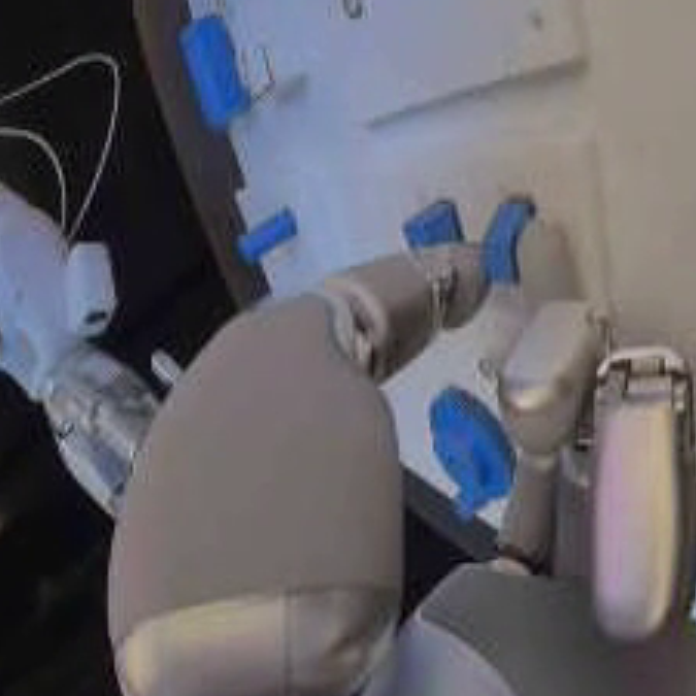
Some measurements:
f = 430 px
Input: Estimate depth: the point at [428, 7]. (Unit: m) A rough figure will do. Tell me briefly.
Output: Depth: 0.11 metres.
Input: Estimate depth: the point at [499, 221]. (Unit: m) A rough figure will do. Tell me briefly.
Output: Depth: 0.12 metres.
Input: Estimate depth: the point at [440, 474]. (Unit: m) A rough figure will do. Tell me briefly.
Output: Depth: 0.30 metres.
Input: Estimate depth: the point at [567, 134]. (Unit: m) A rough figure will do. Tell me briefly.
Output: Depth: 0.10 metres.
Input: Estimate depth: the point at [434, 109]. (Unit: m) A rough figure will do. Tell me briefly.
Output: Depth: 0.14 metres.
Input: Estimate depth: the point at [511, 313]. (Unit: m) A rough figure will do. Tell me briefly.
Output: Depth: 0.16 metres.
